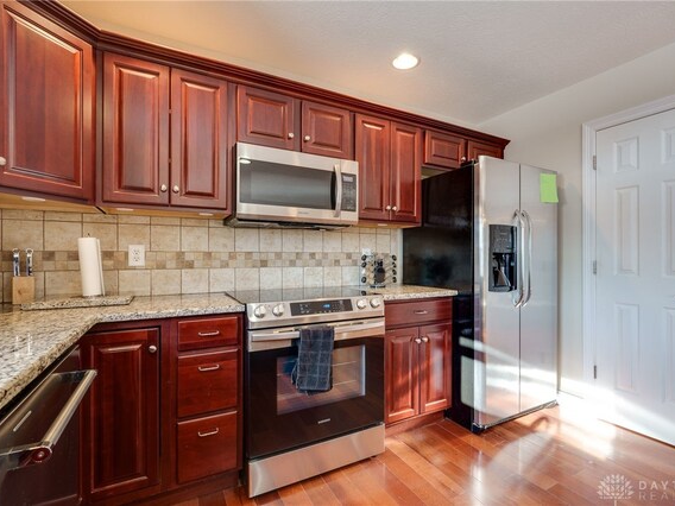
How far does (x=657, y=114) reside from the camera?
6.99 feet

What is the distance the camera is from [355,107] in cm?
238

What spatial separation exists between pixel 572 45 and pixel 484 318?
184 centimetres

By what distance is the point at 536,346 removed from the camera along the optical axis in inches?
97.5

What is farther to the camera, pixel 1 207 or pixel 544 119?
pixel 544 119

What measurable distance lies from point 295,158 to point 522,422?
2401 millimetres

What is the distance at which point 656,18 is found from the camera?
73.3 inches

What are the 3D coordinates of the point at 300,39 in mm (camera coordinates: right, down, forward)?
(-230, -1328, 2137)

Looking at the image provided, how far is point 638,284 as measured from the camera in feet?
7.31

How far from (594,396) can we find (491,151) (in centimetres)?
212

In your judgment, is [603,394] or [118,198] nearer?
[118,198]

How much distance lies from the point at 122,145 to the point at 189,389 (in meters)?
1.26

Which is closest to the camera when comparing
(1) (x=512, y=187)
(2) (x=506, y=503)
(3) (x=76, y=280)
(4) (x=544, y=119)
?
(2) (x=506, y=503)

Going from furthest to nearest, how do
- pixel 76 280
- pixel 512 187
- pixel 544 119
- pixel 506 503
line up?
pixel 544 119
pixel 512 187
pixel 76 280
pixel 506 503

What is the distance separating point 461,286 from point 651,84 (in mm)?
1818

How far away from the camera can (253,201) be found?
1981 mm

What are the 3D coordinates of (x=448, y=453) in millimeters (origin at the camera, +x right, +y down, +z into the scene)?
(676, 1214, 2049)

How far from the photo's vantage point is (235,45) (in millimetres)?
2232

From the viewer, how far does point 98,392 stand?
1.49 metres

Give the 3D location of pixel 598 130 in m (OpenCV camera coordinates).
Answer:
(1.91, -0.90, 2.43)

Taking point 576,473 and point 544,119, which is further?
point 544,119

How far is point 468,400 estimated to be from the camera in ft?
7.57

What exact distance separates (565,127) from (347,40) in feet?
6.12
